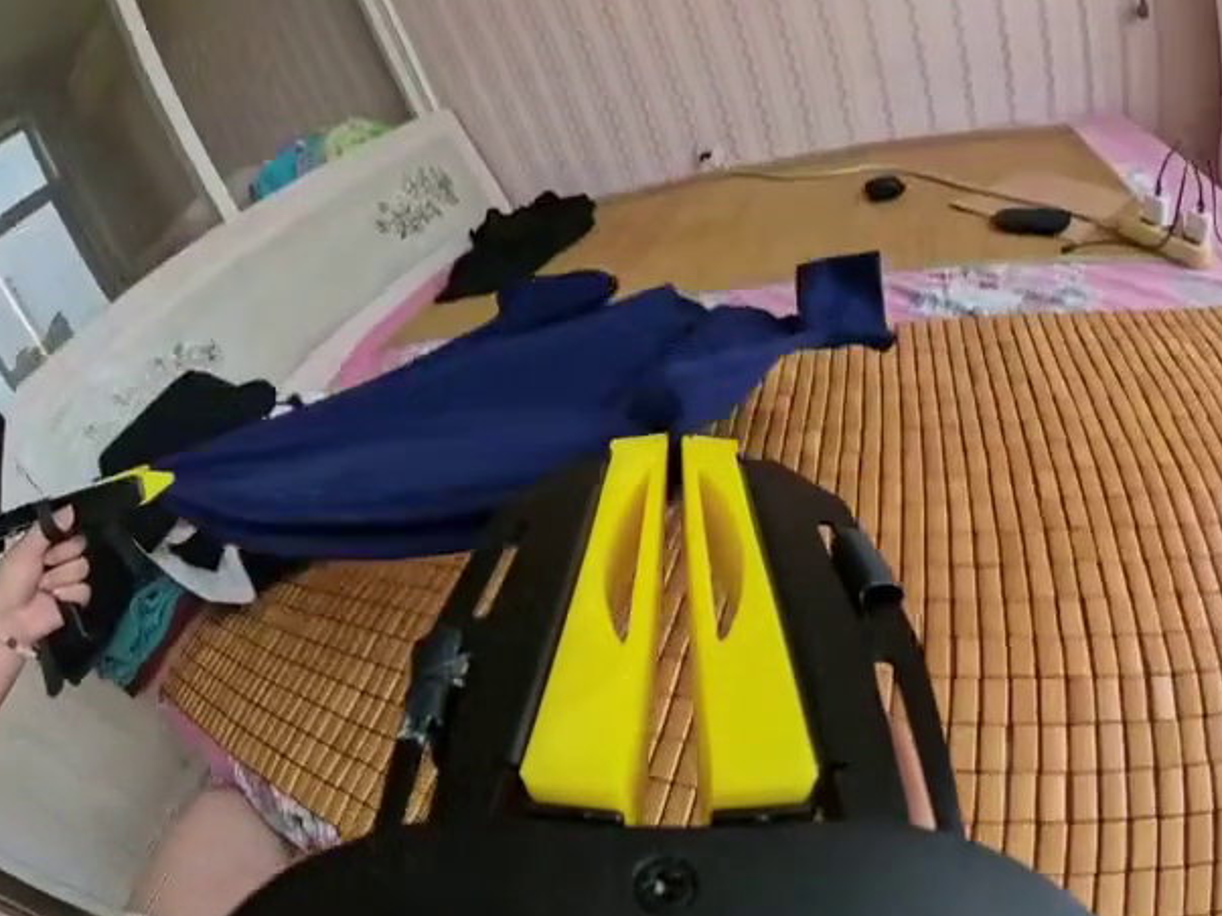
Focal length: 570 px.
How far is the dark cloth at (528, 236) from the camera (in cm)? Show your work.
Real size: about 47.6 cm
Endpoints: (453, 267), (593, 211)
Size in the image = sqrt((593 - 453)^2 + (267 - 211)^2) = 151 px
Distance = focal length * real size / size in the image = 570 * 47.6 / 151 = 179.7 cm
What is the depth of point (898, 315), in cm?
82.0
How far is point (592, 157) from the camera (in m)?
1.901
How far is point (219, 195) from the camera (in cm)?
119.1
